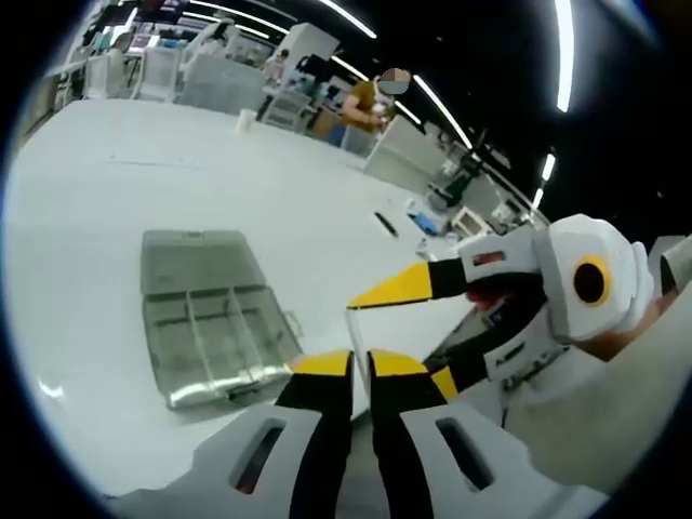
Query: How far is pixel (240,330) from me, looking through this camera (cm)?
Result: Around 21.8 centimeters.
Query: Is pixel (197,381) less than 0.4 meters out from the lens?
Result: Yes.
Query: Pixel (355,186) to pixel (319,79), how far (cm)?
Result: Around 343.3 centimeters.
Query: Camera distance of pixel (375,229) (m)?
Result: Around 0.697 meters.
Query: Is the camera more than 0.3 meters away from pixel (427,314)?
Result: Yes.
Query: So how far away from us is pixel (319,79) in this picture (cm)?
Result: Around 303.0 centimeters.
